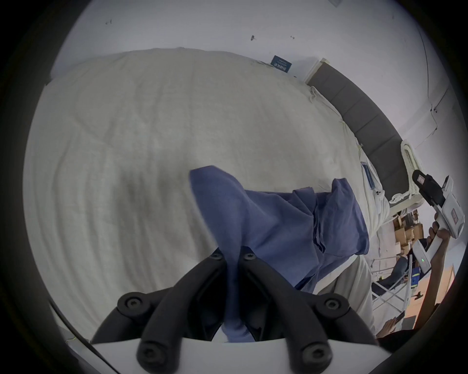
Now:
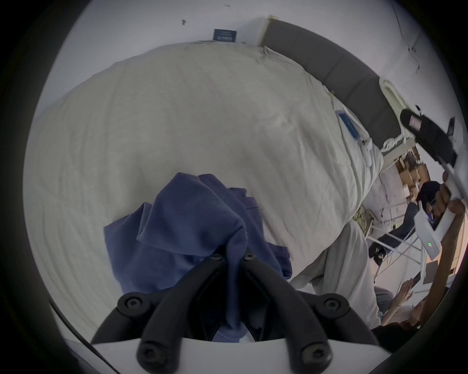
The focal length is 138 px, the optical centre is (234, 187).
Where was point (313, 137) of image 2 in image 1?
[347, 179]
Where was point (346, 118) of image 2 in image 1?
[368, 170]
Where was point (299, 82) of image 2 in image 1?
[338, 130]
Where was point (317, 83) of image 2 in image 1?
[350, 133]
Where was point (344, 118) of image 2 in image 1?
[366, 169]
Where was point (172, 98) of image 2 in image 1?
[257, 107]
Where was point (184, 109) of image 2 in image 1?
[269, 122]
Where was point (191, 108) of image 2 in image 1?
[274, 124]
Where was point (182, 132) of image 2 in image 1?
[271, 141]
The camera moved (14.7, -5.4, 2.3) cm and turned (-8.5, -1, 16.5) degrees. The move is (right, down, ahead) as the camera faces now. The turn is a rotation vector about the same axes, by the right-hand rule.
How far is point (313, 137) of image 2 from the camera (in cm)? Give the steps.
In image 1: (347, 179)
Lens distortion: too large to triangulate
Estimated depth: about 32.6 cm
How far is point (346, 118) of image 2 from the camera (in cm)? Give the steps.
In image 1: (368, 170)
Lens distortion: too large to triangulate
Estimated depth: about 43.5 cm
